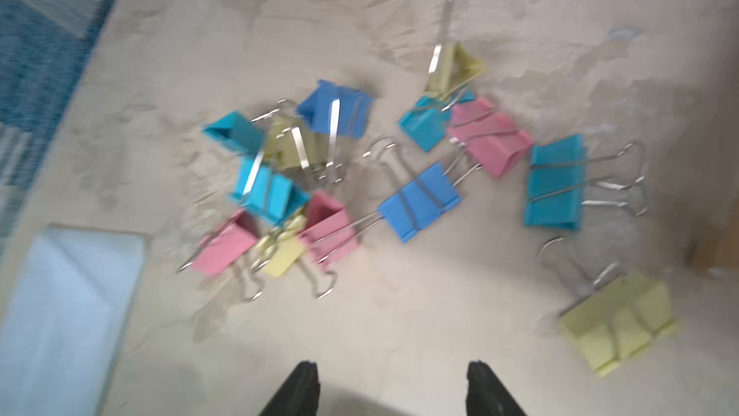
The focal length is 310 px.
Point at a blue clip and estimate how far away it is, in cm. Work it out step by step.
Location: (355, 103)
Edges: (303, 101), (367, 119)
Span in pixels = √((367 - 303)² + (119 - 101)²) = 66 px
Physical span ≈ 5.4 cm
Depth = focal length · physical span / span in pixels = 310 · 5.4 / 66 = 25.4 cm
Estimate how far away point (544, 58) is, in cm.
22.7
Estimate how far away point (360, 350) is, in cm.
21.7
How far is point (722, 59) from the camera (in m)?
0.19
